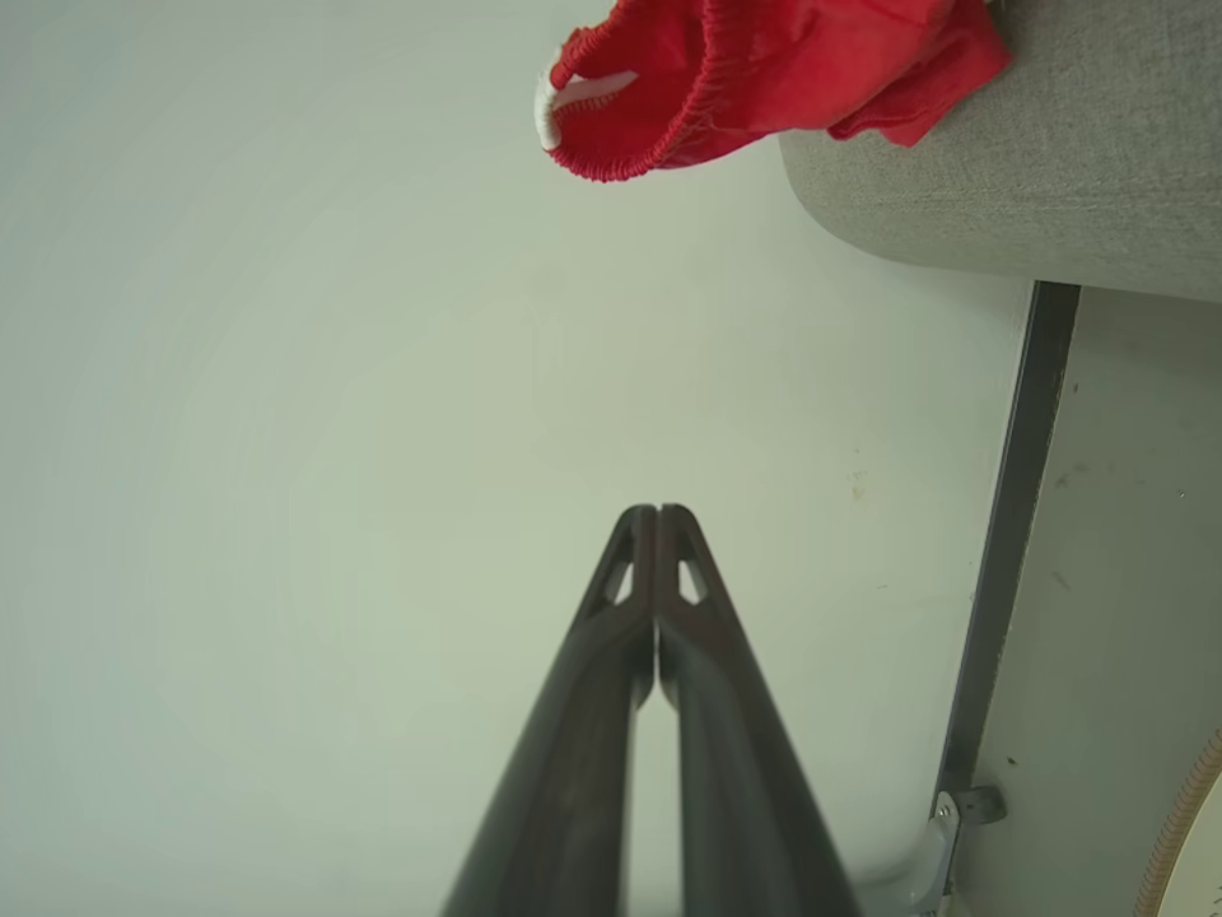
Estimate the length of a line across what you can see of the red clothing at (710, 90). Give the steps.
Physical size ≈ 13.2 cm
Edges: (542, 90), (975, 90)
Size in pixels = 975 − 542 = 433 px
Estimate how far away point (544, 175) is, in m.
0.48
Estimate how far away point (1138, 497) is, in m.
0.55
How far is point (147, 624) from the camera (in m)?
0.60
